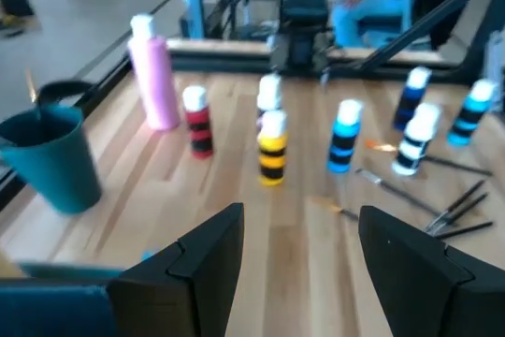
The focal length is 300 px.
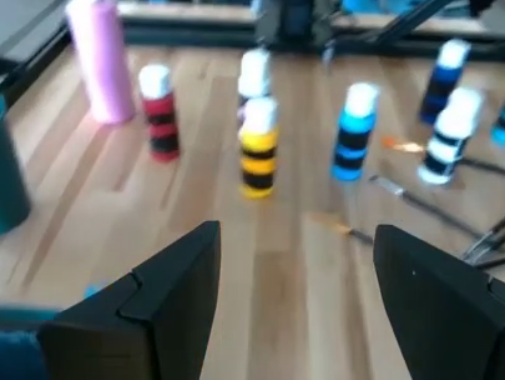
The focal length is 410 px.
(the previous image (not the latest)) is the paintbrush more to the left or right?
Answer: right
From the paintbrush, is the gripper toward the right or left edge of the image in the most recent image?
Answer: left
